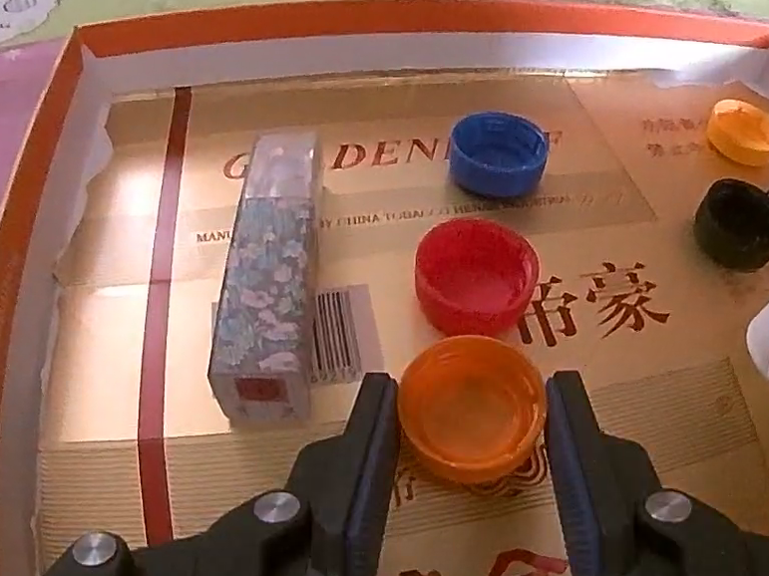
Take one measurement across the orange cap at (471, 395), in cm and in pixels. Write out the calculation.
Real size ≈ 3.1 cm
Opposite edges: (471, 336), (471, 483)
Apparent size = 483 − 336 = 147 px
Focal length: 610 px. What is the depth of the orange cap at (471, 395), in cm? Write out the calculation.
Depth = focal length × real size ÷ apparent size = 610 × 3.1 ÷ 147 = 12.9 cm
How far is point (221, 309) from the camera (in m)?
0.12
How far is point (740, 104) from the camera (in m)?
0.23
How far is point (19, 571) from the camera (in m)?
0.09
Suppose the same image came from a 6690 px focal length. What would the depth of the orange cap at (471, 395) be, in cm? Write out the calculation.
Depth = focal length × real size ÷ apparent size = 6690 × 3.1 ÷ 147 = 141.1 cm
